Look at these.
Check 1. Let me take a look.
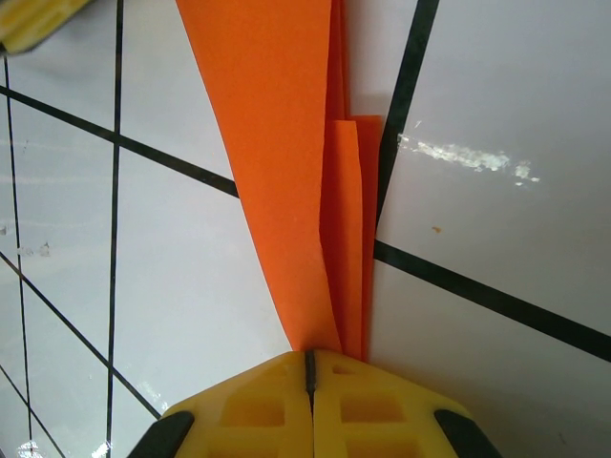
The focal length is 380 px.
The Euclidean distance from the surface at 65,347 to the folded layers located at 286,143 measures 18.3 cm.
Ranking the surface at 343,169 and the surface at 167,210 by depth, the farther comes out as the surface at 167,210.
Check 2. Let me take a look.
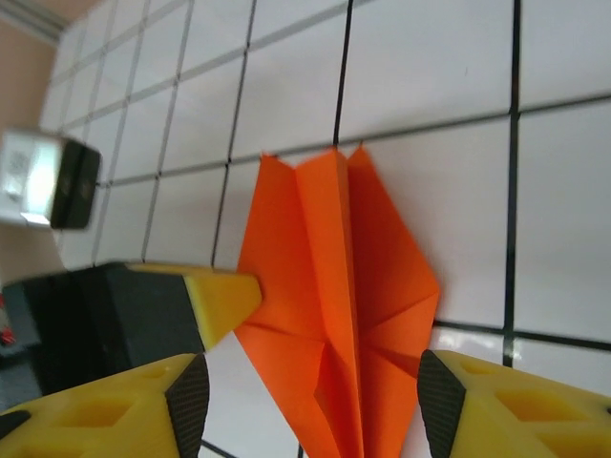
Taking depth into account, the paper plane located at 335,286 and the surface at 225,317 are 5.2 cm apart.
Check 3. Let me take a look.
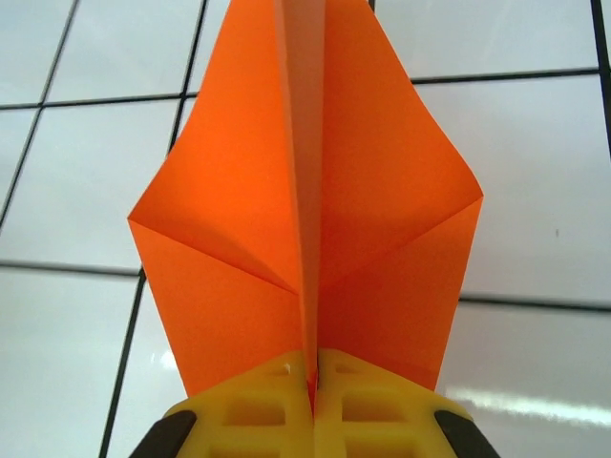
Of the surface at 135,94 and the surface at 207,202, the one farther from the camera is the surface at 135,94.
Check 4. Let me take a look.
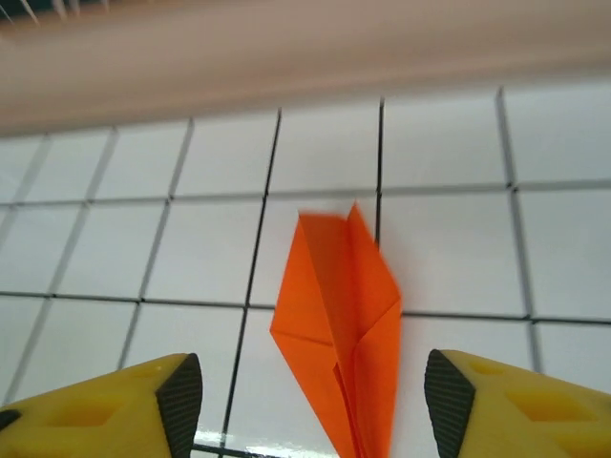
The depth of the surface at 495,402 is 6.4 cm.
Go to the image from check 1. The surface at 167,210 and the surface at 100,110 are 4.9 cm apart.
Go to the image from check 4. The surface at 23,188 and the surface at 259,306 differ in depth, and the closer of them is the surface at 259,306.
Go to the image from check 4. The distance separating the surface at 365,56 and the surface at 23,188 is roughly 40.3 cm.
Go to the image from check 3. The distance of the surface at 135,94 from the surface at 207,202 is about 15.1 cm.
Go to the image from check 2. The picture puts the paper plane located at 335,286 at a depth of 17.8 cm.
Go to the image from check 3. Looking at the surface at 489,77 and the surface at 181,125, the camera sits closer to the surface at 489,77.
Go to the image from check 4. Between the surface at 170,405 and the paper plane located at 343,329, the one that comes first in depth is the surface at 170,405.
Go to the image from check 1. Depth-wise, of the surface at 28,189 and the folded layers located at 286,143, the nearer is the folded layers located at 286,143.
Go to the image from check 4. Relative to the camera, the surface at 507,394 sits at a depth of 6.8 cm.
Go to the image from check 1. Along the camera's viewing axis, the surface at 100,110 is 13.4 cm out.
